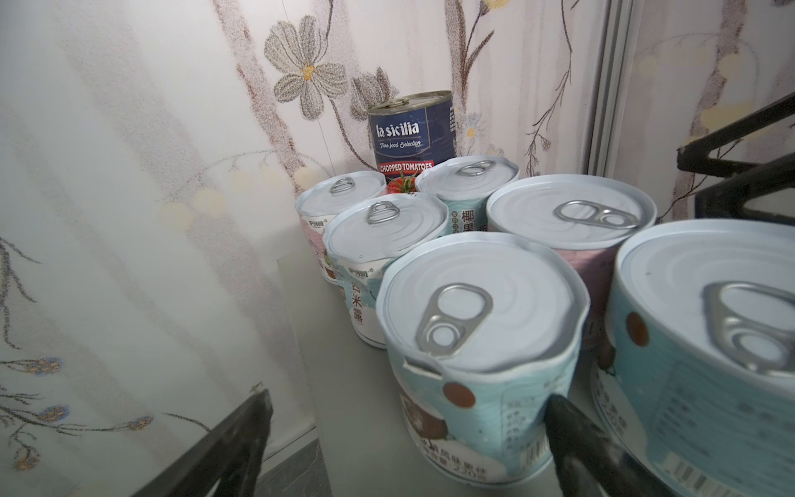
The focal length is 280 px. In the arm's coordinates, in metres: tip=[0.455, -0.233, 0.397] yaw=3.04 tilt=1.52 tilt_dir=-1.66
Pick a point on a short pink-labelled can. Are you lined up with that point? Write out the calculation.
Short pink-labelled can: pixel (578, 213)
Going straight down, the gripper lands at: (404, 405)
Gap right in the image ≈ 0.091 m
Gap up in the image ≈ 0.068 m
Image right, in the arm's axes = (cos(yaw), sin(yaw)) = (cos(3.04), sin(3.04)) = (-0.995, 0.101)
Image up, in the arm's axes = (-sin(yaw), cos(yaw)) = (-0.101, -0.995)
Move = gap right × image right + gap up × image up = 0.091 × (-0.995, 0.101) + 0.068 × (-0.101, -0.995) = (-0.097, -0.058) m
New position = tip + move = (0.455, -0.233) + (-0.097, -0.058) = (0.358, -0.291) m
Length of the move = √((-0.097)² + (-0.058)²) = 0.113 m
Lined up (within 0.02 m)? 0.113 ≥ 0.02, so no
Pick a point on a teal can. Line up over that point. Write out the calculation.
Teal can: pixel (465, 178)
Going straight down, the gripper lands at: (404, 405)
Gap right in the image ≈ 0.048 m
Gap up in the image ≈ 0.136 m
Image right, in the arm's axes = (cos(yaw), sin(yaw)) = (cos(3.04), sin(3.04)) = (-0.995, 0.101)
Image up, in the arm's axes = (-sin(yaw), cos(yaw)) = (-0.101, -0.995)
Move = gap right × image right + gap up × image up = 0.048 × (-0.995, 0.101) + 0.136 × (-0.101, -0.995) = (-0.061, -0.130) m
New position = tip + move = (0.455, -0.233) + (-0.061, -0.130) = (0.394, -0.363) m
Length of the move = √((-0.061)² + (-0.130)²) = 0.144 m
Lined up before the move (within 0.02 m)? 0.144 ≥ 0.02, so no
